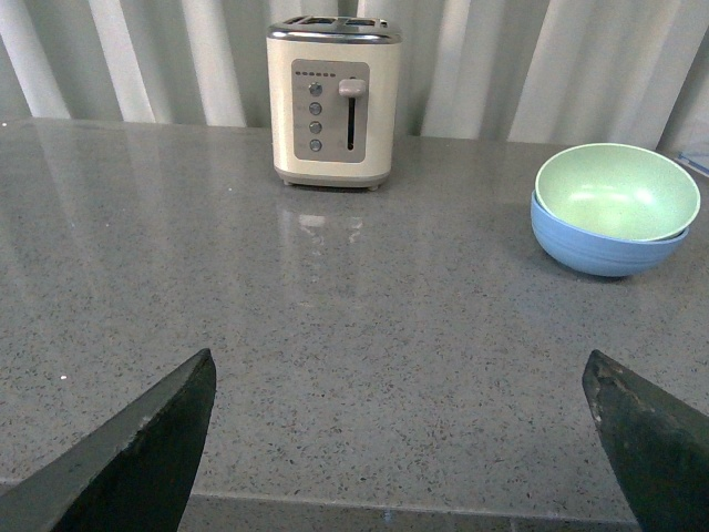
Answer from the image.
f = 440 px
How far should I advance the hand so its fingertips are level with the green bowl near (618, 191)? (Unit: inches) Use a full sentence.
In the pointing direction, the distance still to close between the jaws and the green bowl near (618, 191) is 13.5 inches.
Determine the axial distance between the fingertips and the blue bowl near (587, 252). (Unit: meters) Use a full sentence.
The remaining forward travel before the fingers are even with the blue bowl near (587, 252) is 0.256 meters.
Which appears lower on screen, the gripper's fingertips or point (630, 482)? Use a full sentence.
In the image, point (630, 482) appears lower than the gripper's fingertips.
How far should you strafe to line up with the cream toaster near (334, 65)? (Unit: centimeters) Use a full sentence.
The left/right displacement of the cream toaster near (334, 65) relative to the tool tip is 2.9 centimeters left.
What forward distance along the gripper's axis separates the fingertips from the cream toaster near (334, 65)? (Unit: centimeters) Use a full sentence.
The approach depth from the fingertips to the cream toaster near (334, 65) is about 43.3 centimeters.
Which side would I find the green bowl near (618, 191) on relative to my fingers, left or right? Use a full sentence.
With respect to the fingers, the green bowl near (618, 191) is located on the right.
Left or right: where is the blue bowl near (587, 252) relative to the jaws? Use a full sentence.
With respect to the fingers, the blue bowl near (587, 252) is located on the right.
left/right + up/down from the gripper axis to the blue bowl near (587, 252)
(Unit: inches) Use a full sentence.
It's 7.5 inches right and 4.1 inches down in the gripper's frame.
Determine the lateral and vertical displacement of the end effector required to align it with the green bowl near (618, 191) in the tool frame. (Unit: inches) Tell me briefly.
The gripper should go 10.1 inches right and 3.1 inches down.
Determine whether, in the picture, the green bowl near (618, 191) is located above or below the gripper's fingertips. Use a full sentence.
The green bowl near (618, 191) appears above the gripper's fingertips in the picture.
